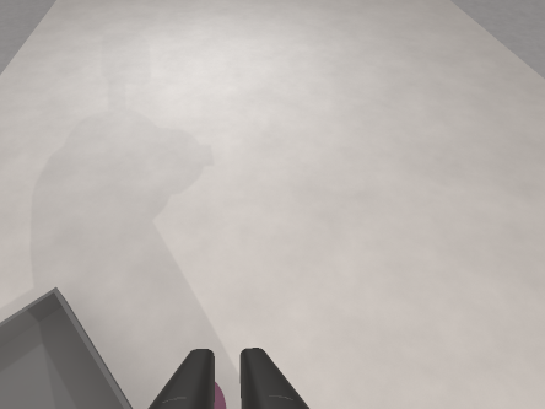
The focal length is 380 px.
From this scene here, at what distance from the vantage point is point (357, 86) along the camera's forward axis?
66.1cm

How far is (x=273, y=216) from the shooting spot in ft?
1.511

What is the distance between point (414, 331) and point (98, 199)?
0.386m

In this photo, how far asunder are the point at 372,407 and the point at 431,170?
317mm

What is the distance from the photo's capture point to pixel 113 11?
0.859 m

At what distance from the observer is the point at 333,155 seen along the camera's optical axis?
1.769 feet

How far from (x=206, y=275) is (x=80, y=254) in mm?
148

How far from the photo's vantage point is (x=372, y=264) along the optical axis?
1.390ft

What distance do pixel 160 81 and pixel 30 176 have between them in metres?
0.281

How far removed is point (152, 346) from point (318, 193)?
264mm

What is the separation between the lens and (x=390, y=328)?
1.240ft

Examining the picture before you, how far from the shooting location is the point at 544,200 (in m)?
0.498

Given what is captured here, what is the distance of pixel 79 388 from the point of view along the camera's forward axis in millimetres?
320

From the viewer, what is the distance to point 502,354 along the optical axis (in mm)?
369

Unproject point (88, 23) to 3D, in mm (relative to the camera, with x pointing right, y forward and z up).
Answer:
(-422, 811, 416)

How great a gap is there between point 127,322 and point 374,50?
2.175 ft

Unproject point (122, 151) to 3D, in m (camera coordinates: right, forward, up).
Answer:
(-0.219, 0.527, 0.077)

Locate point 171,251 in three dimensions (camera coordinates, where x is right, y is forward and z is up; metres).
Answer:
(-0.115, 0.420, -0.053)
